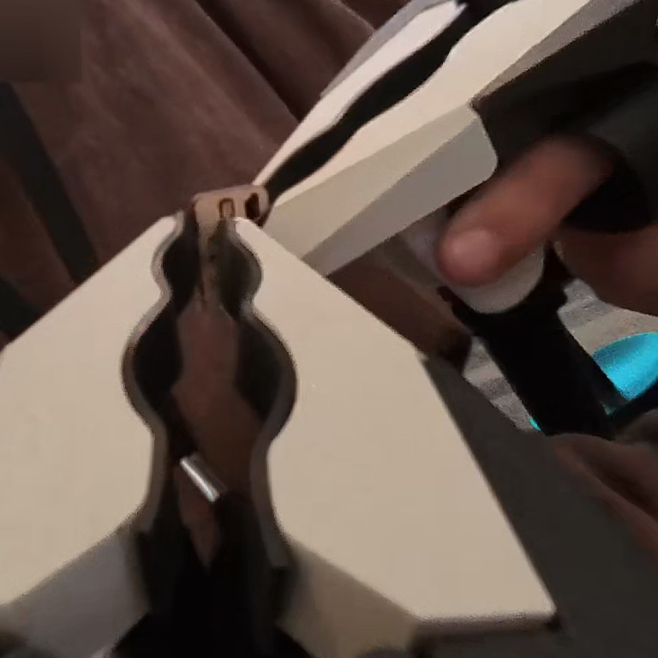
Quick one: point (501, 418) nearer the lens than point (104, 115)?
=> Yep
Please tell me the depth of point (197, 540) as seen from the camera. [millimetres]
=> 222
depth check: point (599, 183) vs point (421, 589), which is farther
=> point (599, 183)
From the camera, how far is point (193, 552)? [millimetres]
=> 215
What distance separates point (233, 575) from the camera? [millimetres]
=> 201
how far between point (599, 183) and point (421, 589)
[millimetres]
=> 111
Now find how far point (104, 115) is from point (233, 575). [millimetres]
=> 188
